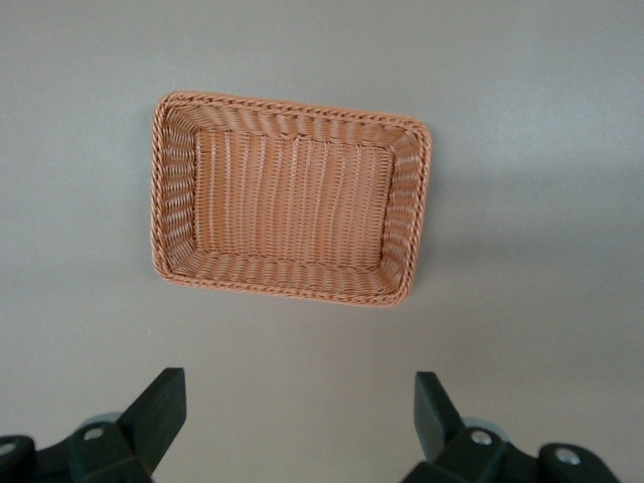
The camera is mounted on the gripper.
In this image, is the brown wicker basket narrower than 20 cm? no
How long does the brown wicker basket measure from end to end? 34.6 cm
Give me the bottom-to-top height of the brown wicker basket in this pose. 6.3 cm
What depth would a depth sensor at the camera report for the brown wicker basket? 55.2 cm
